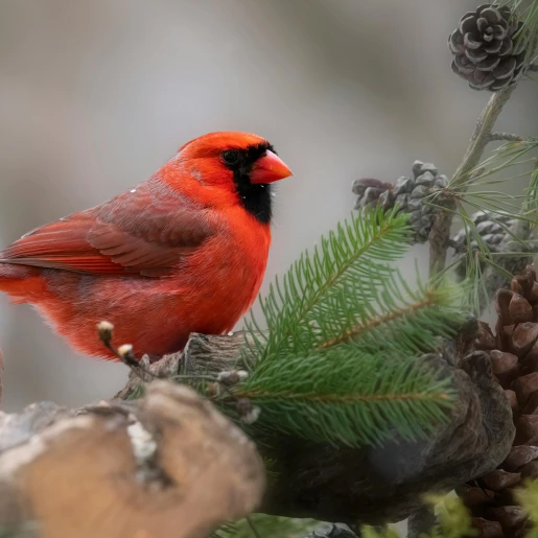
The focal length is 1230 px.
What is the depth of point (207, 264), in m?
0.654
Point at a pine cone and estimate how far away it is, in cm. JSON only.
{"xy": [523, 397], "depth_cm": 52.7}
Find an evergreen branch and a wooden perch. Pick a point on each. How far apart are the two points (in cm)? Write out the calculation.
Evergreen branch: at (347, 398), depth ≈ 46.3 cm
Wooden perch: at (384, 465), depth ≈ 48.9 cm
Gap across the image ≈ 3.5 cm
Depth gap = 48.9 - 46.3 = 2.6 cm
Distance = √(gap across the image² + depth gap²) = √(3.5² + 2.6²) = 4.4 cm
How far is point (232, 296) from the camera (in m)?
0.649
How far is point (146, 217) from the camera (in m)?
0.706
